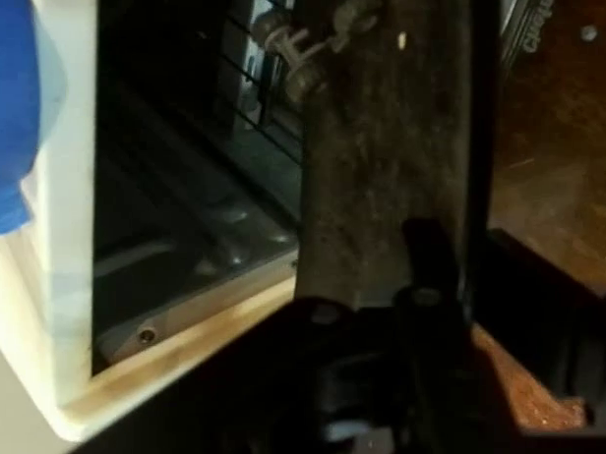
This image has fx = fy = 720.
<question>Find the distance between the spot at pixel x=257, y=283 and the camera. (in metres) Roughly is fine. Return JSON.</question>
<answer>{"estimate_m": 0.30}</answer>
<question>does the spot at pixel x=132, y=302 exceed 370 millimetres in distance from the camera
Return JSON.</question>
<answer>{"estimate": false}</answer>
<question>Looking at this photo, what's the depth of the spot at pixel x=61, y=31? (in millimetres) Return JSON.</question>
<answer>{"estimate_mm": 163}</answer>
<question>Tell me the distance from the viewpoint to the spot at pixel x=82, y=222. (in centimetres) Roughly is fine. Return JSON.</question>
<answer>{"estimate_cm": 20}</answer>
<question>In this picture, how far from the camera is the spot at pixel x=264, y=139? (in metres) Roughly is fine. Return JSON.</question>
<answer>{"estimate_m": 0.38}</answer>
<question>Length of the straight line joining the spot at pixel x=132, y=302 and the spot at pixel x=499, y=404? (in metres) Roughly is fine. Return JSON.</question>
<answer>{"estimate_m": 0.21}</answer>
